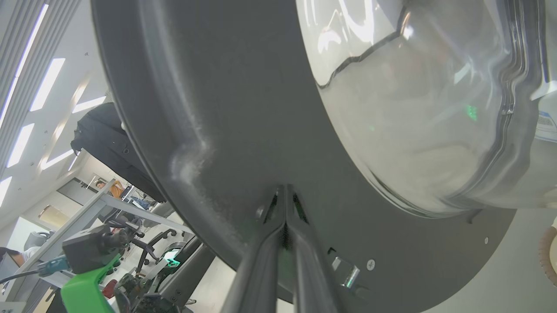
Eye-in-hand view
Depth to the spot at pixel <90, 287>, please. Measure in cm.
The spot at pixel <90, 287> sits about 29.7 cm away.
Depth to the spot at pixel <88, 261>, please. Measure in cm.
The spot at pixel <88, 261> sits about 29.6 cm away.
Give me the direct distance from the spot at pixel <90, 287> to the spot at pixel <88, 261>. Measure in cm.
Somewhere around 3.9 cm.
